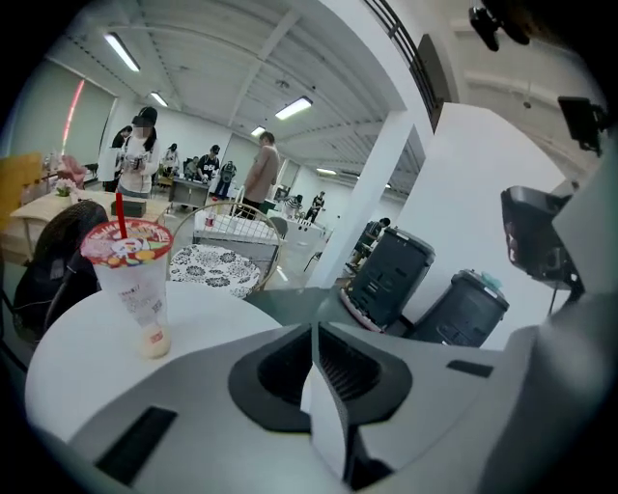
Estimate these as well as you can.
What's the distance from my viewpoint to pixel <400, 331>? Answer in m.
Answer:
approximately 1.505m
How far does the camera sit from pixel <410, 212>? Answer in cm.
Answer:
approximately 184.8cm
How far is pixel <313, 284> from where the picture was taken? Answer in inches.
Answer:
approximately 71.3in
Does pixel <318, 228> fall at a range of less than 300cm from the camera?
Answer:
no
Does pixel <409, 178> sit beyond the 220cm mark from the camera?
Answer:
yes
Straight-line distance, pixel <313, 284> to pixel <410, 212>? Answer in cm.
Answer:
approximately 173.5cm
